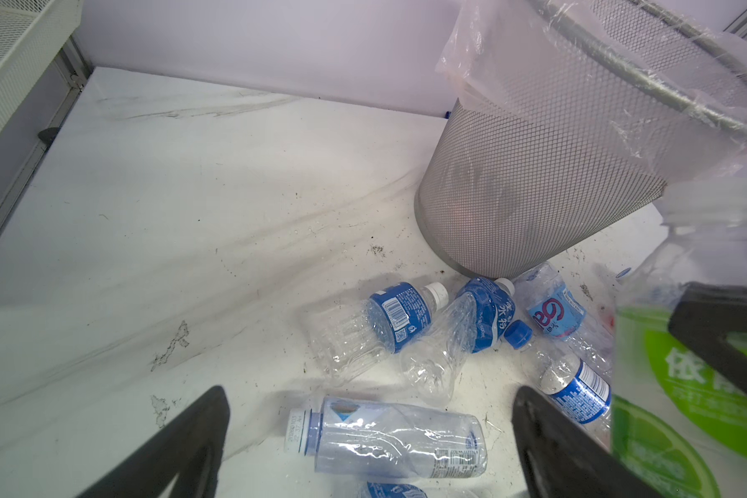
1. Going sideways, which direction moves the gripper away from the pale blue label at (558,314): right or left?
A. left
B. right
A. left
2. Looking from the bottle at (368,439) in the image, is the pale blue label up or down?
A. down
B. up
B. up
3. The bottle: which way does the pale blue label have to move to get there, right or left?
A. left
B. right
A. left
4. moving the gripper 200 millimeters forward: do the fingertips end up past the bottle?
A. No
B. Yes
B. Yes
